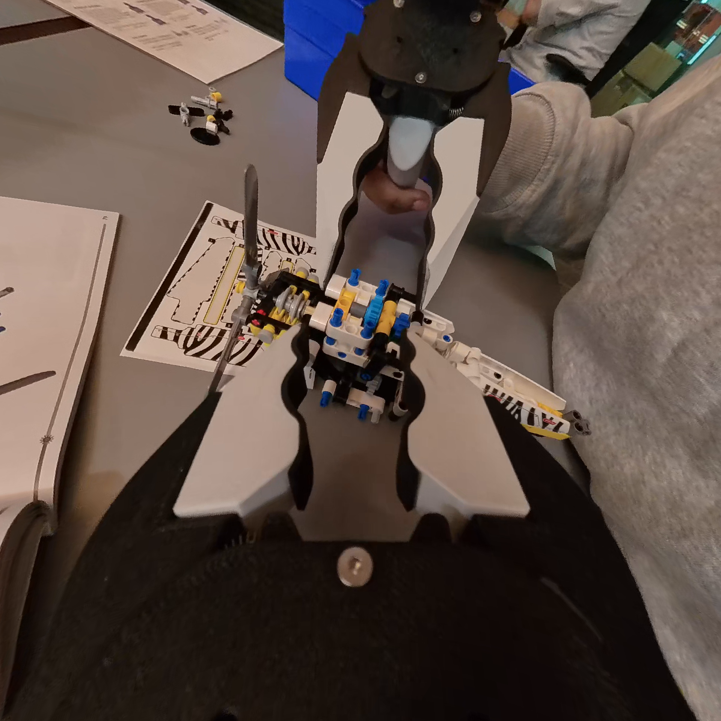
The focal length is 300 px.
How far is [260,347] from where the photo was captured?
7.57 inches

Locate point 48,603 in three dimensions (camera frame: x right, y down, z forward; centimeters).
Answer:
(-11.4, 8.9, 11.1)

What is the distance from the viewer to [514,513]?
0.204ft

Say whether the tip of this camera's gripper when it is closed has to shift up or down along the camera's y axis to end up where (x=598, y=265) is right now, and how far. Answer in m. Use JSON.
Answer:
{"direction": "up", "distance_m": 0.062}

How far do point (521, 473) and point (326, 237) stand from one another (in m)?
0.140

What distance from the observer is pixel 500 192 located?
276mm

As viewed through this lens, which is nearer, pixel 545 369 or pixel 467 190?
pixel 467 190

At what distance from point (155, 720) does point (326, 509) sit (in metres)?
0.126

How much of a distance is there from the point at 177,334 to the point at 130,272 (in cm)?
5.5

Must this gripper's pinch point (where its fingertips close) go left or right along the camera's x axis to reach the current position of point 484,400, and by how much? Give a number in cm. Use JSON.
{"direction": "right", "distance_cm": 3.7}

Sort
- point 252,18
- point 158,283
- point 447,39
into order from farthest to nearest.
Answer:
point 252,18 → point 158,283 → point 447,39

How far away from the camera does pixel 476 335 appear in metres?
0.269

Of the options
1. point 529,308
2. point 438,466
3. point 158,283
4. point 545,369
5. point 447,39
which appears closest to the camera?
point 438,466

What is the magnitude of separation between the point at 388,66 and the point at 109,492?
0.243 metres

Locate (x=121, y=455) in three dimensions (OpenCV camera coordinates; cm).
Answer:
(-11.1, 4.4, 14.0)

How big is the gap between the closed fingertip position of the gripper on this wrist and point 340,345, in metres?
0.014

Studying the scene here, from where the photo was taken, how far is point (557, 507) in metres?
0.063

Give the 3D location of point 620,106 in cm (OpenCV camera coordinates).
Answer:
(272.4, -266.8, 317.3)

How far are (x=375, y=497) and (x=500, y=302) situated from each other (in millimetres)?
234

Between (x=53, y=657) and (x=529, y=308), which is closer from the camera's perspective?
(x=53, y=657)

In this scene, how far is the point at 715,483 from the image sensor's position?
0.489 feet

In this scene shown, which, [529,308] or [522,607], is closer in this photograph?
[522,607]

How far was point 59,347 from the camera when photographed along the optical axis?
0.151 meters

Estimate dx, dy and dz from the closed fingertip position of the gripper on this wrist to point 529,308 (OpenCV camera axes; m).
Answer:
(0.178, -0.040, 0.165)

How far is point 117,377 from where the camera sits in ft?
0.513

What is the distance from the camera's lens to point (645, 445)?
0.184m

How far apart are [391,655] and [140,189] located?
0.980 ft
